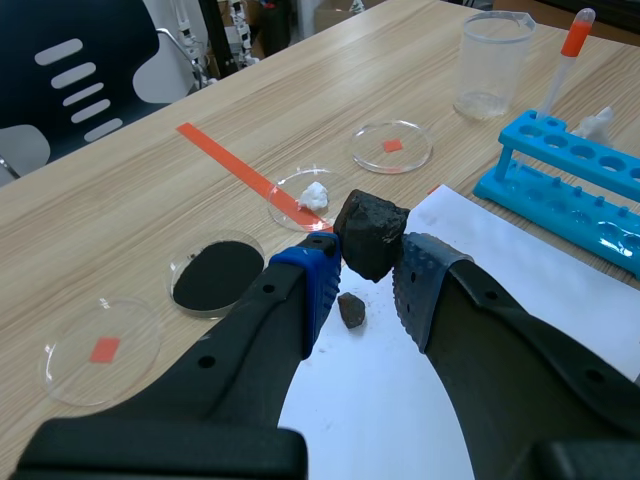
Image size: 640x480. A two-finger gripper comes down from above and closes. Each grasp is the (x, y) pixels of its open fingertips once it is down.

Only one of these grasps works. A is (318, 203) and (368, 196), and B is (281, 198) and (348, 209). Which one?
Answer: B

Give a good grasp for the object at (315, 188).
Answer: [[288, 205], [338, 198]]

